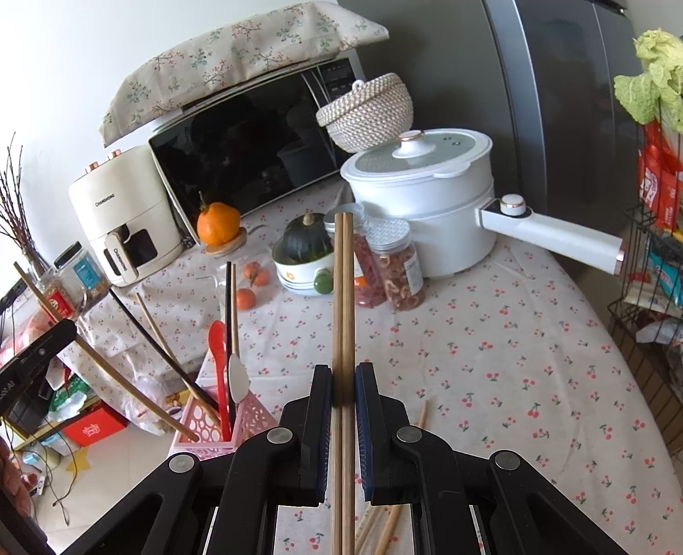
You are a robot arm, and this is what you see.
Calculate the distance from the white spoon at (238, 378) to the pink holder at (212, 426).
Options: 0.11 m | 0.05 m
0.11 m

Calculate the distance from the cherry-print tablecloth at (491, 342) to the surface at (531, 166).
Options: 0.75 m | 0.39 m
0.39 m

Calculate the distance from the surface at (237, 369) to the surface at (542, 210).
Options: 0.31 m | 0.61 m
0.61 m

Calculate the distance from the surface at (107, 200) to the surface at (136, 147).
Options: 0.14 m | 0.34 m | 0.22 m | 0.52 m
0.14 m

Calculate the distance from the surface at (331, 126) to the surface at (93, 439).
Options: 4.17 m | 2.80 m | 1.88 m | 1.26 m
1.26 m

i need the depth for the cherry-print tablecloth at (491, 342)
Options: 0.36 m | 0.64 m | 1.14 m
0.36 m

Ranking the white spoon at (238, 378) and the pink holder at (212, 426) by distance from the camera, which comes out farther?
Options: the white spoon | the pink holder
the pink holder

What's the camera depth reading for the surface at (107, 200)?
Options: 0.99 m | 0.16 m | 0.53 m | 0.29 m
0.53 m

